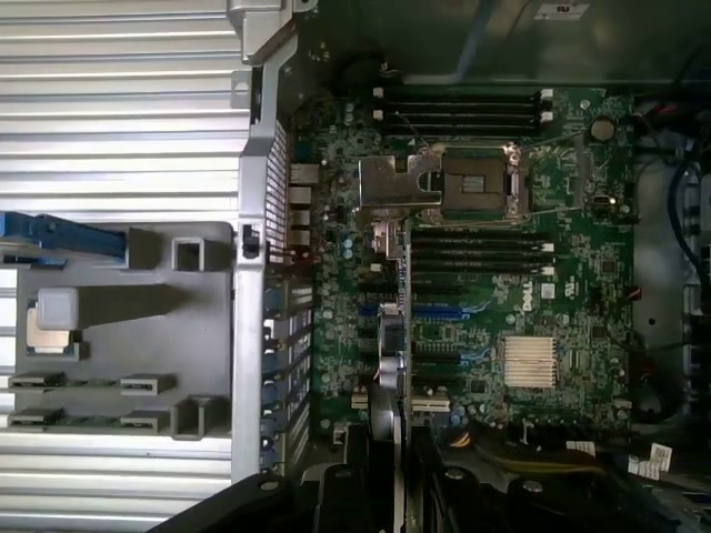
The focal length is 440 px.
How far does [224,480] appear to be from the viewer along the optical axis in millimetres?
414

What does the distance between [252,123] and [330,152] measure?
138 millimetres

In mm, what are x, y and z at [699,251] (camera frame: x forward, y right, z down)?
(361, 288, -17)

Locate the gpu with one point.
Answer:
(388,361)

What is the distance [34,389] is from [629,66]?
0.588 metres

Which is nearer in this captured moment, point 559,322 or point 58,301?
point 58,301

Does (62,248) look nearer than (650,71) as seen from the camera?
Yes

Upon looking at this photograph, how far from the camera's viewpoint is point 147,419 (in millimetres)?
397

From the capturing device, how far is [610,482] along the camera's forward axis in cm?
31.0

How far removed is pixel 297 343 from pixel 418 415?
137mm

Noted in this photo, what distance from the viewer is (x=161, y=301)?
1.351 ft

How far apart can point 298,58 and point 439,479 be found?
0.268 meters

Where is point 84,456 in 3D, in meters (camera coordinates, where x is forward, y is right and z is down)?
(0.427, -0.266, 0.183)

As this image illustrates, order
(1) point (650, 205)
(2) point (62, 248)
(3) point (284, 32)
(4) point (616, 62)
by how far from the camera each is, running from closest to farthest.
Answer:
(3) point (284, 32) → (2) point (62, 248) → (4) point (616, 62) → (1) point (650, 205)

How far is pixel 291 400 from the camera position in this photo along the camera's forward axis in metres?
0.321

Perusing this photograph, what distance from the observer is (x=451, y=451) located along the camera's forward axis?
35.6 cm

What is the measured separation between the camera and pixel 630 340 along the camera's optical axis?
0.381 meters

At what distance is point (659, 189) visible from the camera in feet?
1.257
